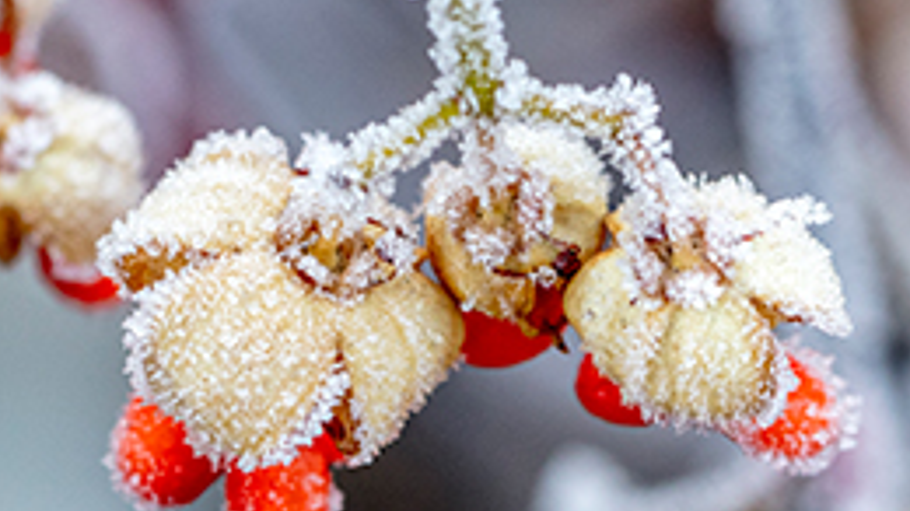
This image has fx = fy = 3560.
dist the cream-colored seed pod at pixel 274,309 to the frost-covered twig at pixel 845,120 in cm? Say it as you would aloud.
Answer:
Seven centimetres.
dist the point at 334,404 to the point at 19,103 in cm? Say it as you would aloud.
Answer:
Two centimetres.
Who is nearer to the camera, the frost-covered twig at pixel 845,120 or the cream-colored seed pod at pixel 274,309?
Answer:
The cream-colored seed pod.
